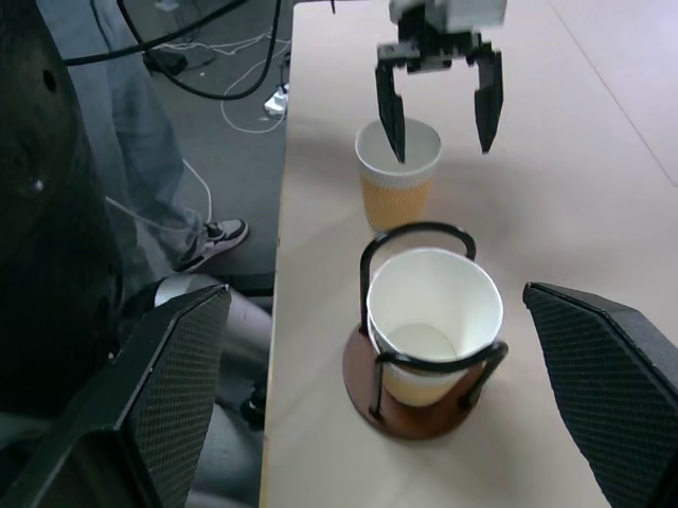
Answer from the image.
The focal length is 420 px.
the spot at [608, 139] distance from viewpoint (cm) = 45.4
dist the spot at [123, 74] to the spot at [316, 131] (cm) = 49.5
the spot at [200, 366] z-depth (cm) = 8.2
